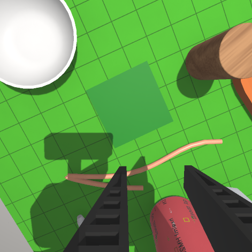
**Question:** am I lined up on the can at (179, 232) to within 0.04 meters
Return a boolean.
**Answer:** False

**Question:** am I lined up on the cylinder at (231, 54) to within 0.05 meters
Return a boolean.
**Answer:** False

**Question:** Forward distance along the gripper's axis, fingertips to the cylinder at (231, 54) (metres)?
**Answer:** Depth-wise, along the approach, the cylinder at (231, 54) lies in front of the fingers by 0.033 meters.

**Question:** After a 0.02 meters push forward along its pointing axis, is the end effector still shy of the can at (179, 232)? Return a boolean.
**Answer:** True

